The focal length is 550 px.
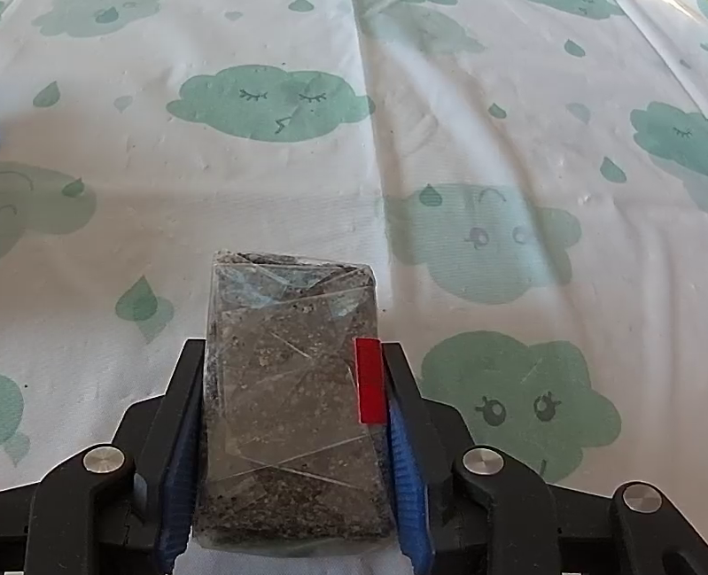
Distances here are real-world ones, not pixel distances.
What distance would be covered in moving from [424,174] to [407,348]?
0.203 feet

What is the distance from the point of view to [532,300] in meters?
0.148

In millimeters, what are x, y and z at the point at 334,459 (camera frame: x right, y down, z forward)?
(-3, 30, 93)

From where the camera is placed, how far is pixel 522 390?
5.22 inches

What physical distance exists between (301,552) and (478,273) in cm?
8.8

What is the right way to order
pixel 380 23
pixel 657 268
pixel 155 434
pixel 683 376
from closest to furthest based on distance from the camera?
pixel 155 434
pixel 683 376
pixel 657 268
pixel 380 23

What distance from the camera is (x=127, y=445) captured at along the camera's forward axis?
0.081 metres

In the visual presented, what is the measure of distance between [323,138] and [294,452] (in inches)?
4.43

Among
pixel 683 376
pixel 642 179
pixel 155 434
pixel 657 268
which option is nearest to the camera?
pixel 155 434

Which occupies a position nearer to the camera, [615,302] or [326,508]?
[326,508]

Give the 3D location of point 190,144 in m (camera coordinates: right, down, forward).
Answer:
(-0.053, -0.046, 0.167)

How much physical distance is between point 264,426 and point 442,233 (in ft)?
0.281

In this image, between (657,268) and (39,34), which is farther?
(39,34)

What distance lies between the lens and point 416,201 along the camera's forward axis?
16.3 centimetres

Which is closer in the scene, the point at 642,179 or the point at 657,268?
the point at 657,268

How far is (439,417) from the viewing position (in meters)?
0.095

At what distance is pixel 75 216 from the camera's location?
5.75 inches

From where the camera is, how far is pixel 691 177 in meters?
0.186

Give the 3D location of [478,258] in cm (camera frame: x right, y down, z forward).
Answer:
(3.6, -0.8, 15.3)

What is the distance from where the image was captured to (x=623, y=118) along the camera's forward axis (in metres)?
0.201

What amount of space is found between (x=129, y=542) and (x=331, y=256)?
0.321ft

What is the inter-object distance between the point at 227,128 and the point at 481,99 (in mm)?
96

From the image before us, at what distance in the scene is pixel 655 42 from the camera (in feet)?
0.811
